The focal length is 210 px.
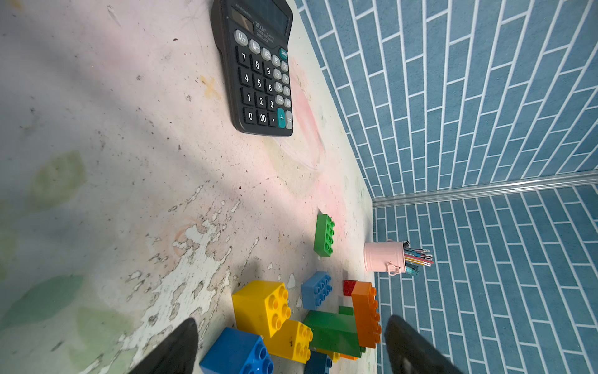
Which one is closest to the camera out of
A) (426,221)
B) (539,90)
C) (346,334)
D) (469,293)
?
(346,334)

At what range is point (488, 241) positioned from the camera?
0.741 m

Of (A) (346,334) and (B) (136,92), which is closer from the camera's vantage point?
(B) (136,92)

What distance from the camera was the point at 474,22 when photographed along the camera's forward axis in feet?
1.344

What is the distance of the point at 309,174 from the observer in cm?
36.7

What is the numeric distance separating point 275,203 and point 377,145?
22.56 inches

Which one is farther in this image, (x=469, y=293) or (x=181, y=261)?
(x=469, y=293)

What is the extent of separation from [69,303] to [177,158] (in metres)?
0.098

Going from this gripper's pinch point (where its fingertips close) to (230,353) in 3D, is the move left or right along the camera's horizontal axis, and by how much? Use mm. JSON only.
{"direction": "left", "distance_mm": 47}

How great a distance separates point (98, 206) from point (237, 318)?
135mm

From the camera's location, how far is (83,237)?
10.9 cm

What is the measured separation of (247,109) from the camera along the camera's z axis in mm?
209

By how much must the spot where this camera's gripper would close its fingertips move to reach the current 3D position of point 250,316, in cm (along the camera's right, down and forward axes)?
(-3.6, 4.3, 8.7)

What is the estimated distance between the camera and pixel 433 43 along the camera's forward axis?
1.467 feet

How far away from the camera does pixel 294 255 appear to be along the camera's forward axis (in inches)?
11.54

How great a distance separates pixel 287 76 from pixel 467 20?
1.350ft

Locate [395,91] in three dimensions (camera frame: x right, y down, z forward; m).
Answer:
(0.271, -0.268, 0.548)

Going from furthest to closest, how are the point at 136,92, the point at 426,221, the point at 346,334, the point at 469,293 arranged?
the point at 426,221 → the point at 469,293 → the point at 346,334 → the point at 136,92

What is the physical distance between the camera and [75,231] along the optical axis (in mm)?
107

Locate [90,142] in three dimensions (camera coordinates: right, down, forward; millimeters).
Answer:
(-111, -30, 116)

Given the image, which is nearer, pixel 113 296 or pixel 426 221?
pixel 113 296

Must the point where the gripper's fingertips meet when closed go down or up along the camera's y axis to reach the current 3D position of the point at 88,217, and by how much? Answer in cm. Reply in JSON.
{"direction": "up", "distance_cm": 4.3}

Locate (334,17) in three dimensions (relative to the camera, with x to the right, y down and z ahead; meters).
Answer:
(0.087, -0.350, 0.427)

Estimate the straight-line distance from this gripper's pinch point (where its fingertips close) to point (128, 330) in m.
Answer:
0.100

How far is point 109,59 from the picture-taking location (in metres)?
0.127

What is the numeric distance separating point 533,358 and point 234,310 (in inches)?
34.72

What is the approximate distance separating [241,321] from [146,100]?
0.180m
